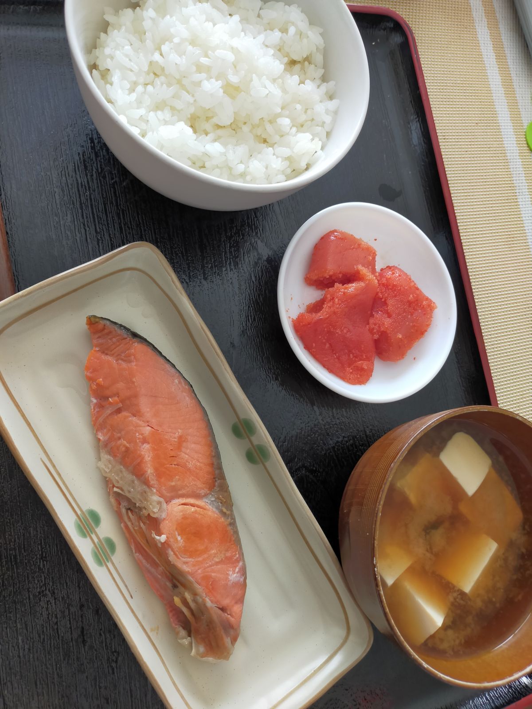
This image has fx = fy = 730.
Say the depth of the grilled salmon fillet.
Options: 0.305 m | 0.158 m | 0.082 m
0.305 m
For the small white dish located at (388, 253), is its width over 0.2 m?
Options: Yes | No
No
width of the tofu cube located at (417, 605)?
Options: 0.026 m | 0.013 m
0.026 m
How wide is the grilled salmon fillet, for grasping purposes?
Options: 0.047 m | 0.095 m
0.047 m
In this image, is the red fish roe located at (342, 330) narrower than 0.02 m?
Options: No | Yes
No
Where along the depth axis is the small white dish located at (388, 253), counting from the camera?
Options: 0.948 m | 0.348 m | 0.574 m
0.348 m
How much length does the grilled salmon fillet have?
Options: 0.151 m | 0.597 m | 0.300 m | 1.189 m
0.151 m
